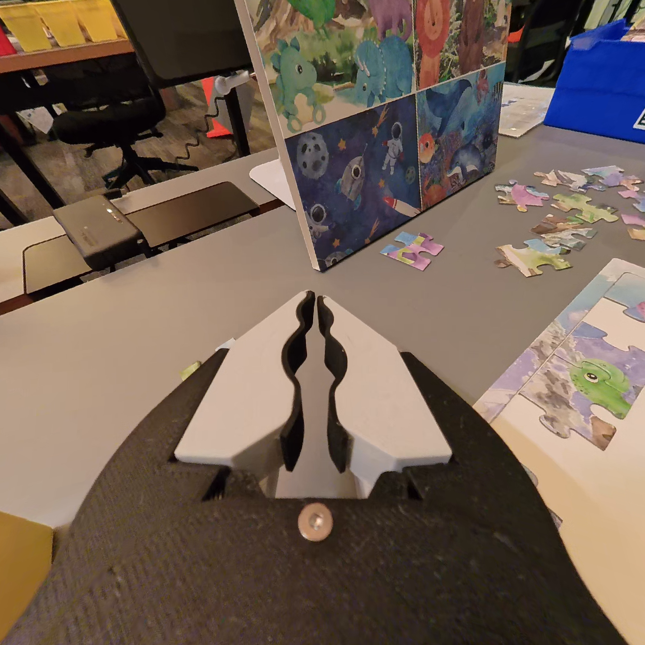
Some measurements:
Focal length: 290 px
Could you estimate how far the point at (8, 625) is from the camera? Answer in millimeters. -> roughly 111 millimeters
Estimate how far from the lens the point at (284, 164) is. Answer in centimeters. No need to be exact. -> roughly 22 centimeters
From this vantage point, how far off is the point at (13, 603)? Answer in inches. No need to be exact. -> roughly 5 inches
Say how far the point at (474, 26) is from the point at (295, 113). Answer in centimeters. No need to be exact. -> roughly 22 centimeters
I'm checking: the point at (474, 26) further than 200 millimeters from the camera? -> yes
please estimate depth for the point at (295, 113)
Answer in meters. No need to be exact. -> roughly 0.21 meters
